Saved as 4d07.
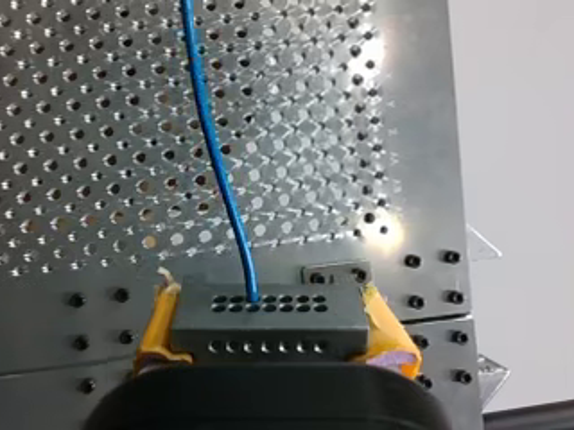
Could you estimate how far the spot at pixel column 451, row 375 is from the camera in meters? Roughly 0.41 m from the viewpoint.
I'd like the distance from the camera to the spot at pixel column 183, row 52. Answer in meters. Somewhere near 0.38 m.
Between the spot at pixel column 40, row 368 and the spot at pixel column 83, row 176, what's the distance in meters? Best guess: 0.14 m.
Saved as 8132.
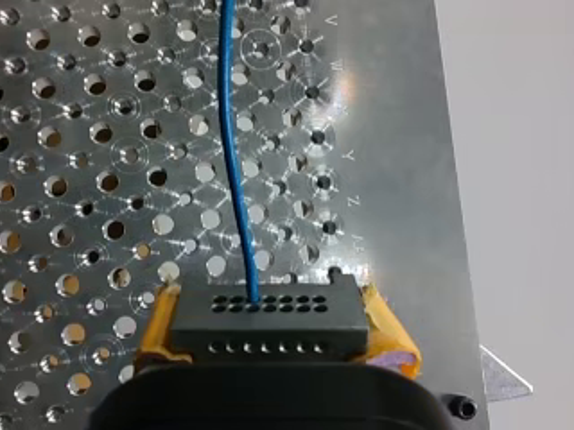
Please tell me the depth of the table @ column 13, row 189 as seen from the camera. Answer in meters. About 0.21 m from the camera.
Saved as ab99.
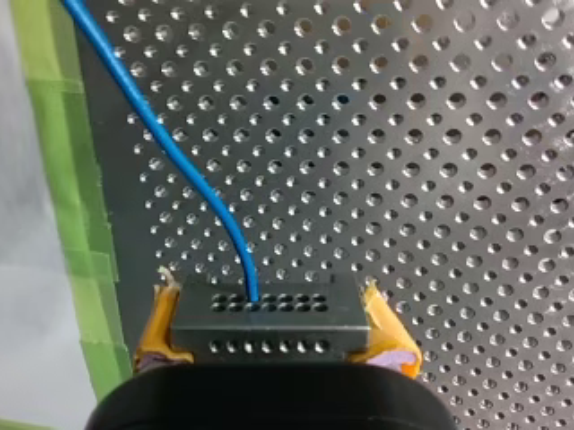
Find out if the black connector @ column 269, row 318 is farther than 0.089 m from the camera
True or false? true
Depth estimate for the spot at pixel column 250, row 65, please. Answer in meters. Looks like 0.31 m.
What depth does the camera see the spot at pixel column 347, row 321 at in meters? The camera is 0.11 m from the spot at pixel column 347, row 321.
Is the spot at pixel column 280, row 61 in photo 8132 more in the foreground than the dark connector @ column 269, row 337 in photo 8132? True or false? false
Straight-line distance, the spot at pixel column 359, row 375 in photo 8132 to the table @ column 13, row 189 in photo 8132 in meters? About 0.18 m, straight-line.
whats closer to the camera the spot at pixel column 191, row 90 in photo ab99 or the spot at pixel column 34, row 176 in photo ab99 That would be the spot at pixel column 191, row 90 in photo ab99.
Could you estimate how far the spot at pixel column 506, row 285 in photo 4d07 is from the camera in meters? Depth: 0.43 m.
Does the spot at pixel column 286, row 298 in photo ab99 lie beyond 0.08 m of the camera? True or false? true
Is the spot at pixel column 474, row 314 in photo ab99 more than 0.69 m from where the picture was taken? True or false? false
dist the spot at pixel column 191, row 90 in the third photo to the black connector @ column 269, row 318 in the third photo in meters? Looks like 0.24 m.
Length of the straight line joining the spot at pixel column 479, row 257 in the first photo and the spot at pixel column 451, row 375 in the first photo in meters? Close to 0.09 m.
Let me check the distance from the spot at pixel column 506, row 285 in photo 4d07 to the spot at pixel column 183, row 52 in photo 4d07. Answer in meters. That's roughly 0.30 m.
